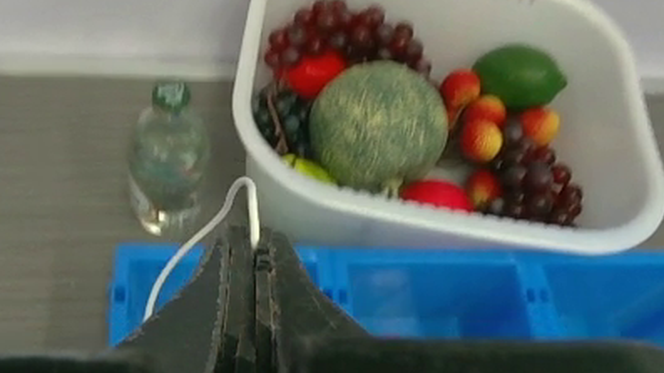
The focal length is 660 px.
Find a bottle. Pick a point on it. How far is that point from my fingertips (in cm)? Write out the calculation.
Where the fingertips would meet: pixel (252, 246), depth ~ 14.9 cm
Bottle: pixel (171, 144), depth ~ 48.4 cm
Ahead = object depth - fingertip depth = 48.4 - 14.9 = 33.5 cm
Right of the fingertips ~ -6.7 cm
Down from the fingertips ~ -3.4 cm
Straight-line distance = sqrt(ahead**2 + right**2 + down**2) = sqrt(33.5**2 + (-6.7)**2 + (-3.4)**2) = 34.3 cm
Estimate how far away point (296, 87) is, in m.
0.611
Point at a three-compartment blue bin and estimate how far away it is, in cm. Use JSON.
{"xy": [654, 296], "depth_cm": 54.2}
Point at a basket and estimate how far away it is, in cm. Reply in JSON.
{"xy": [469, 10], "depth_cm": 63.6}
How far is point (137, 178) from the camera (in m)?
0.512
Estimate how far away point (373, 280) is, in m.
0.491
